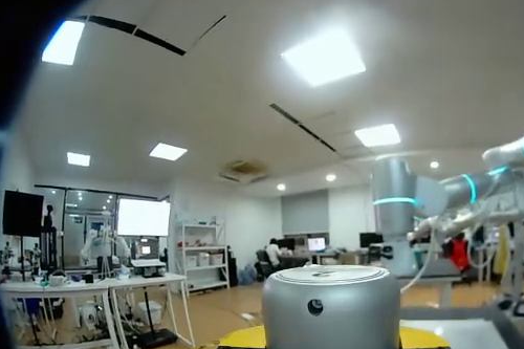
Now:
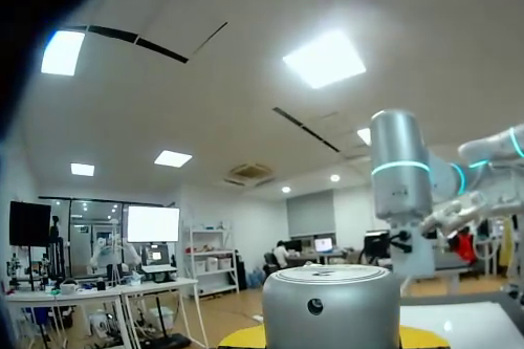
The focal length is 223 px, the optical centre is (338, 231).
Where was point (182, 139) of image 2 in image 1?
[178, 131]
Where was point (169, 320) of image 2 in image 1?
[157, 314]
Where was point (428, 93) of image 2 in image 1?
[428, 96]
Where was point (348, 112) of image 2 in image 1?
[346, 112]
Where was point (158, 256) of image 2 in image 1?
[148, 250]
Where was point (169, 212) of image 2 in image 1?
[160, 206]
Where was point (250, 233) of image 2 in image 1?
[243, 229]
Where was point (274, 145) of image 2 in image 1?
[270, 141]
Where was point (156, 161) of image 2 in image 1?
[151, 154]
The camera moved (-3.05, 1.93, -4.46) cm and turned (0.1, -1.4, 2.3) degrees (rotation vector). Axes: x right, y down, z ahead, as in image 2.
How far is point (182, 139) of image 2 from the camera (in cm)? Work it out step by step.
Match in image 1: (178, 131)
Lens distortion: too large to triangulate
Depth: about 246.2 cm
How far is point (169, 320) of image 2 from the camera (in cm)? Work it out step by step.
Match in image 1: (157, 314)
Lens distortion: too large to triangulate
Depth: about 197.3 cm
